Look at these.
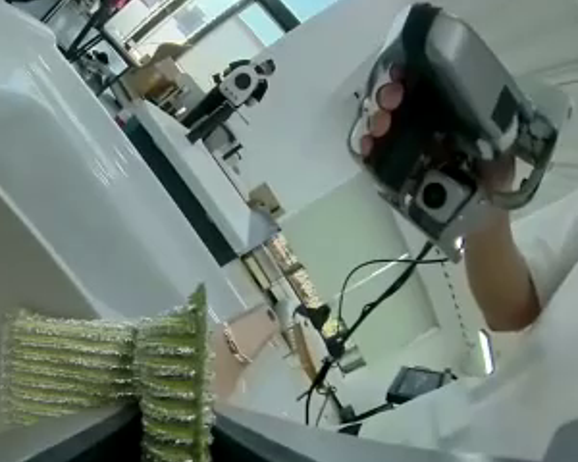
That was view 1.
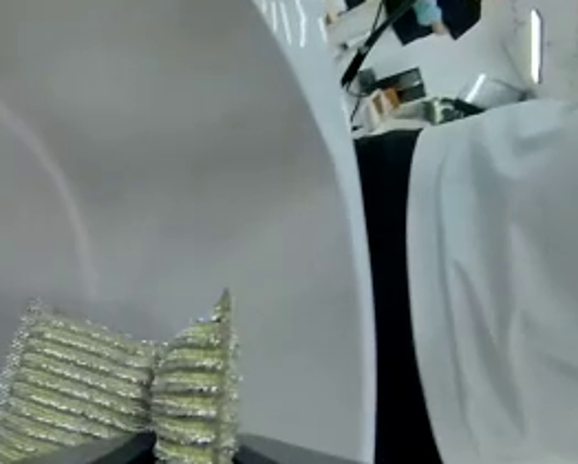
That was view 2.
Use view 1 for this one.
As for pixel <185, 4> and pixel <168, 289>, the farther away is pixel <185, 4>.
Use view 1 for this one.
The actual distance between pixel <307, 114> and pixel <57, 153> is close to 14 ft.
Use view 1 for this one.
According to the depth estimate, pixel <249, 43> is 14 ft from the camera.
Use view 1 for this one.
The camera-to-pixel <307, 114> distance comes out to 14 ft.
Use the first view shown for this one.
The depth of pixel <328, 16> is 13 ft.
